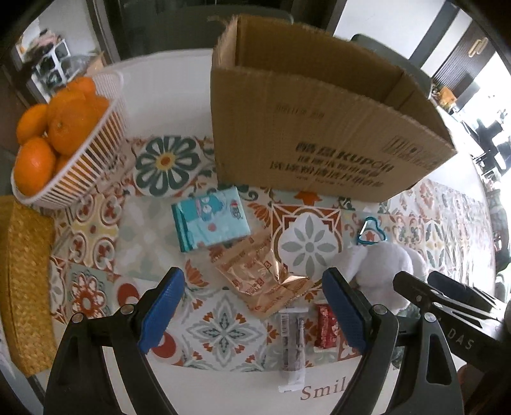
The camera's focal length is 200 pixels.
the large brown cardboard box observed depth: 11 cm
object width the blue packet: 7 cm
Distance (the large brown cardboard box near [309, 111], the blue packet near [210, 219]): 13 cm
